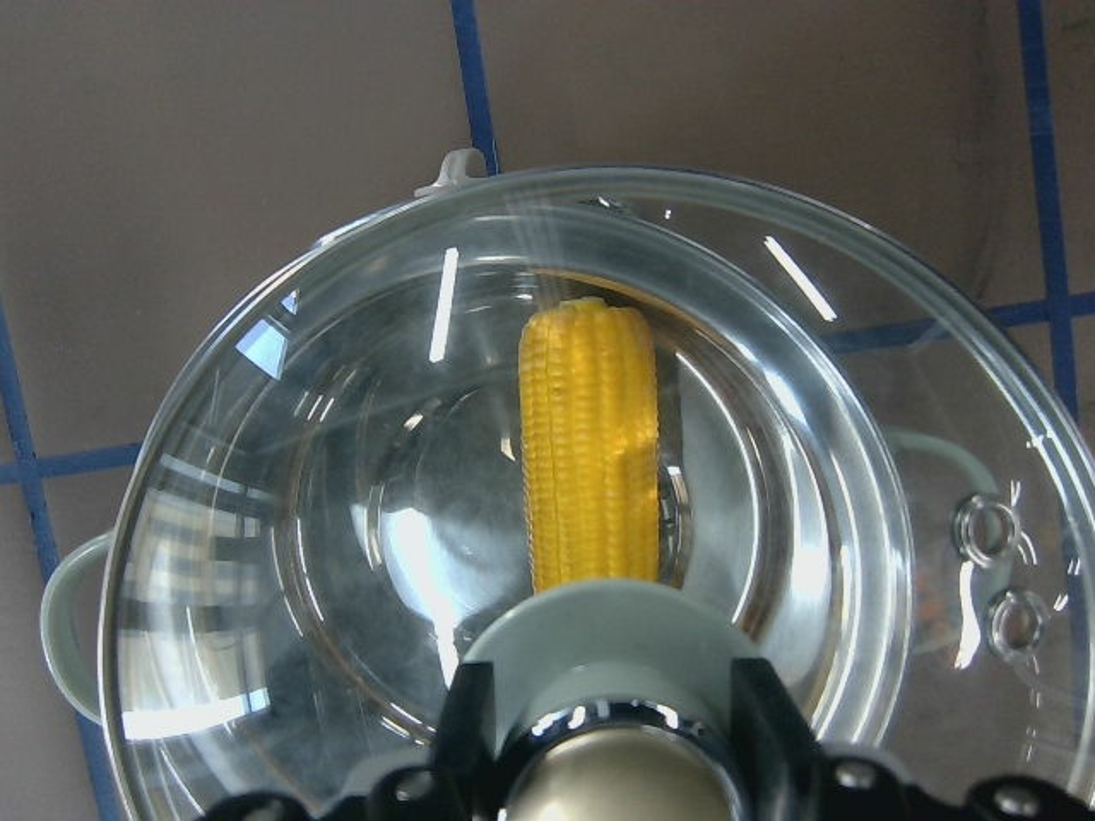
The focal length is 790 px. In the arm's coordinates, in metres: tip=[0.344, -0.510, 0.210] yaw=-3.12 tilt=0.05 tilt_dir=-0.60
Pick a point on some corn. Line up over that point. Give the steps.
Corn: pixel (587, 351)
Going straight down, the gripper lands at: (611, 702)
Gap right in the picture ~ -0.004 m
Gap up in the picture ~ 0.072 m
Picture right, in the arm's axes = (cos(yaw), sin(yaw)) = (cos(-3.12), sin(-3.12)) = (-1.000, -0.022)
Picture up, in the arm's axes = (-sin(yaw), cos(yaw)) = (0.022, -1.000)
Move = gap right * picture right + gap up * picture up = -0.004 * (-1.000, -0.022) + 0.072 * (0.022, -1.000) = (0.006, -0.072) m
Goal = tip + move = (0.344, -0.510) + (0.006, -0.072) = (0.350, -0.582) m
Length of the move = sqrt(0.006**2 + (-0.072)**2) = 0.072 m
Already lined up (within 0.02 m)? 0.072 >= 0.02, so no
